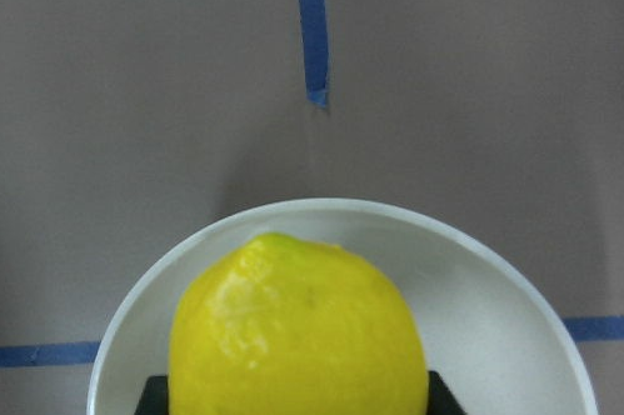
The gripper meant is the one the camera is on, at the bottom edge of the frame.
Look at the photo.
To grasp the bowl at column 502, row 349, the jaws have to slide right.
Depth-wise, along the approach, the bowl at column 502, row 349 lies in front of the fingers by six centimetres.
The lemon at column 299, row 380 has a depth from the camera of twelve centimetres.
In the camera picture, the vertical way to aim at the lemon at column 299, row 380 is up.
